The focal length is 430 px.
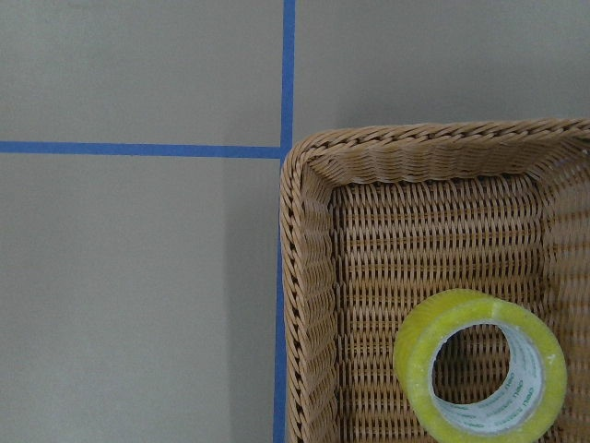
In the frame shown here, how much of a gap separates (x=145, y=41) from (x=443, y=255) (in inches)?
12.18

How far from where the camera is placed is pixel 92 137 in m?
0.37

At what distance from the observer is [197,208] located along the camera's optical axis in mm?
367

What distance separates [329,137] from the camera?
0.30m

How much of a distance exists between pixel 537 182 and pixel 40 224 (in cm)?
41.8

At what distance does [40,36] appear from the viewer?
372mm

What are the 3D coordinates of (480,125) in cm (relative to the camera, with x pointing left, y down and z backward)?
(-12.6, -6.7, -29.1)

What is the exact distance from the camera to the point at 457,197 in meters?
0.34

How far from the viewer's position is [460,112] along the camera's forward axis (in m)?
0.36

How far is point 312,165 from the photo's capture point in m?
0.31

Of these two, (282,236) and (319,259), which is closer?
(282,236)

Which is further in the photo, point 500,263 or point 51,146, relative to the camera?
point 51,146

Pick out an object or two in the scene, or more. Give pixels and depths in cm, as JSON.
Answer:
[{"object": "basket", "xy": [303, 277], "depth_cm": 30.2}, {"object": "tape", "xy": [480, 374], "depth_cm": 34.4}]

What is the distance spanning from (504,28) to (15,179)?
1.442 ft

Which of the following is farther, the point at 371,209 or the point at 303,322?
the point at 371,209

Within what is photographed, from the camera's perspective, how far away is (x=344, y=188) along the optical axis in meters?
0.35

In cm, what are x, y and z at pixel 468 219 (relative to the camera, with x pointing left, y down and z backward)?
(-13.9, -0.3, -34.2)

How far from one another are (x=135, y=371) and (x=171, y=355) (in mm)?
35
